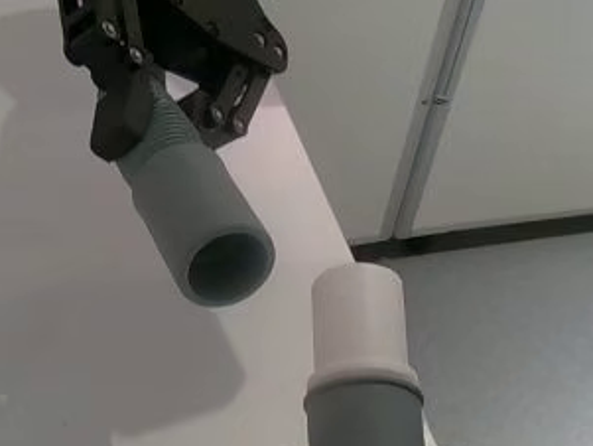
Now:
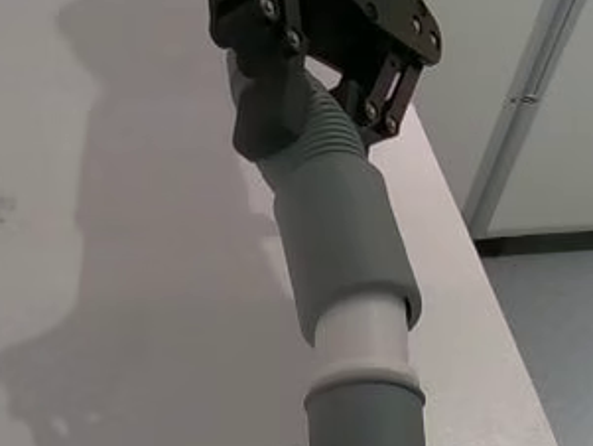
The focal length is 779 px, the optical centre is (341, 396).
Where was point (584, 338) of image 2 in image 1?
[513, 327]
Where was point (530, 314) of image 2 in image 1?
[460, 308]
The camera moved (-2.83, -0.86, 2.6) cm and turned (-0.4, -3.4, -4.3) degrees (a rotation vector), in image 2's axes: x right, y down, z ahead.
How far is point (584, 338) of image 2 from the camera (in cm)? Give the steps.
Match in image 1: (513, 327)
Lens distortion: small
Corrected for the turn = (513, 327) rotated by (0.4, 3.4, 4.3) degrees = (567, 335)
Disparity in x = 567 − 584 = -17 px
Pixels from centre = 567 − 341 = 226 px
Depth = (focal length × move right − pixels from centre × move ahead) ÷ disparity = (779 × (-2.83) − 226 × 2.6) ÷ (-17) = (-2204.57 − 587.6) ÷ (-17) = -2792.17 ÷ (-17) = 164.2 cm
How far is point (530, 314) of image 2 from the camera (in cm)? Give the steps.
Match in image 1: (460, 308)
Lens distortion: small
Corrected for the turn = (460, 308) rotated by (0.4, 3.4, 4.3) degrees = (514, 313)
Disparity in x = 514 − 530 = -16 px
Pixels from centre = 514 − 341 = 173 px
Depth = (focal length × move right − pixels from centre × move ahead) ÷ disparity = (779 × (-2.83) − 173 × 2.6) ÷ (-16) = (-2204.57 − 449.8) ÷ (-16) = -2654.37 ÷ (-16) = 165.9 cm
